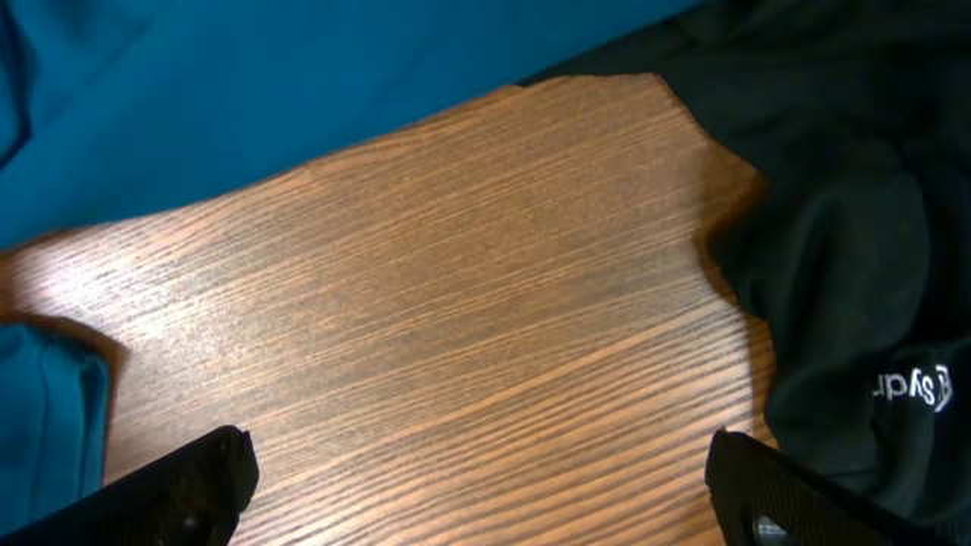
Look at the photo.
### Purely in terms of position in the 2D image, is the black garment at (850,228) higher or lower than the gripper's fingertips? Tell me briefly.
In the 2D image, the black garment at (850,228) appears higher than the gripper's fingertips.

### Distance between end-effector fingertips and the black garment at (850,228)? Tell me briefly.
18cm away.

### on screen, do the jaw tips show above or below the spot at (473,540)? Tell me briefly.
The jaw tips appear above the spot at (473,540) in the camera image.

